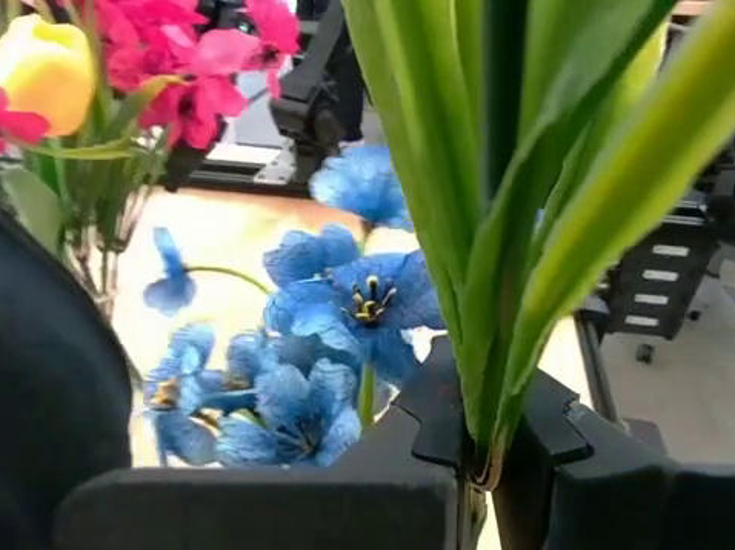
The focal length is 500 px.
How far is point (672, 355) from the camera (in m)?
1.735
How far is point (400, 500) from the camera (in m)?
0.035
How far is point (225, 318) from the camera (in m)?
0.520
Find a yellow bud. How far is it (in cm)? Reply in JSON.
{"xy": [39, 63], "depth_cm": 17.7}
